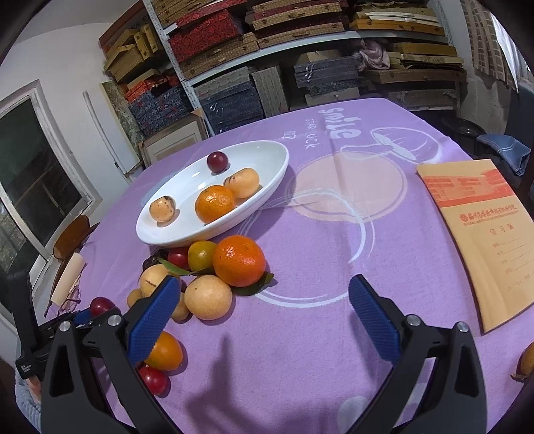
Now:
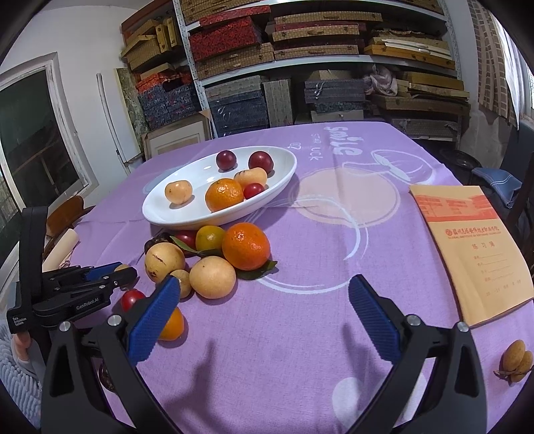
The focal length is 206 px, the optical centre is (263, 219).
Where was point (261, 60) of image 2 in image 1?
[246, 51]
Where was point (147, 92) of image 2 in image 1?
[136, 101]
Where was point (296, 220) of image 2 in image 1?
[294, 221]
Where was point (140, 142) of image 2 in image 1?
[138, 151]
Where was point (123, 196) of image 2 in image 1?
[123, 211]
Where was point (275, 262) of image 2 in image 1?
[273, 274]
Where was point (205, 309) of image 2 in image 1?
[204, 330]
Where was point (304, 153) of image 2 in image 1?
[300, 141]
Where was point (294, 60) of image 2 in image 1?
[279, 46]
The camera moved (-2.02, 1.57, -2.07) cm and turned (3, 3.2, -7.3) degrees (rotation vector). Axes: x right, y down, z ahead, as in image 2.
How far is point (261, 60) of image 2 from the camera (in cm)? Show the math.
Same point in image 1: (246, 51)
Lens distortion: too large to triangulate
Depth by eye ≈ 99.5 cm
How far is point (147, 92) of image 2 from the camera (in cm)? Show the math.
Same point in image 1: (136, 101)
Lens distortion: too large to triangulate
Depth by eye ≈ 126.8 cm
